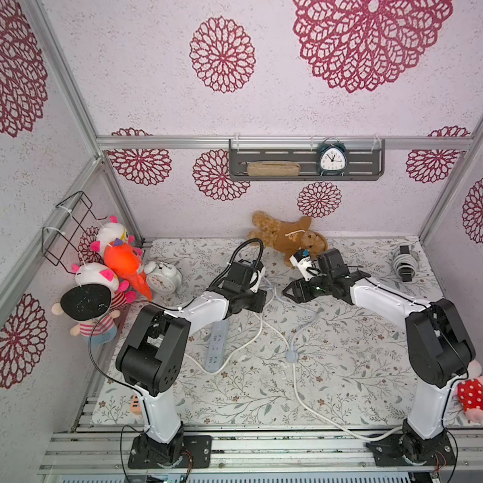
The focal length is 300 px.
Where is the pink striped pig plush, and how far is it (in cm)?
(92, 272), 84.7 cm
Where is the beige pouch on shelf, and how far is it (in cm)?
(257, 168), 89.8 cm
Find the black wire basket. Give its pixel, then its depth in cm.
(71, 218), 80.2 cm
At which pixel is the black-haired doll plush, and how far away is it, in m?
(89, 304), 0.778 m
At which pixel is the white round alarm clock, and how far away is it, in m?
(163, 279), 0.989 m
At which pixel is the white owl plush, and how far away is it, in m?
(113, 230), 0.970 m
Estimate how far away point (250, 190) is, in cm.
111.5
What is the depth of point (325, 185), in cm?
110.5
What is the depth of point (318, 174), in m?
0.93
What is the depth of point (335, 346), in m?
0.94
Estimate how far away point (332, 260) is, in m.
0.76
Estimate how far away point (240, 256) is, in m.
1.19
